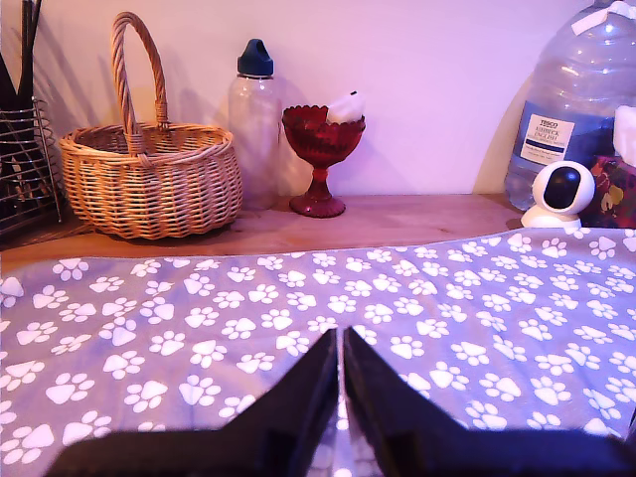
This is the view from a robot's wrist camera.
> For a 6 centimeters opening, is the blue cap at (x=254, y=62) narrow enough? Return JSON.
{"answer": true}
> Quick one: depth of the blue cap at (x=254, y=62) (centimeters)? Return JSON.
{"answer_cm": 52.1}
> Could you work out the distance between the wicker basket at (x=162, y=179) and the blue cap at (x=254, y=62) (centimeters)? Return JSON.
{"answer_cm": 17.9}
